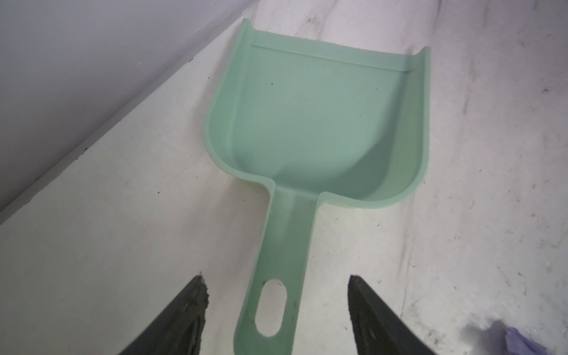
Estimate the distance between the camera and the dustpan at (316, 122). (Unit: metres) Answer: Depth: 0.153 m.
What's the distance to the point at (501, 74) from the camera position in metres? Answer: The point at (501, 74) sits about 0.149 m away.
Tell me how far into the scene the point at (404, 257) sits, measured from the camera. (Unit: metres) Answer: The depth is 0.131 m.
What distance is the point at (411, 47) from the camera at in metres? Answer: The point at (411, 47) sits about 0.160 m away.
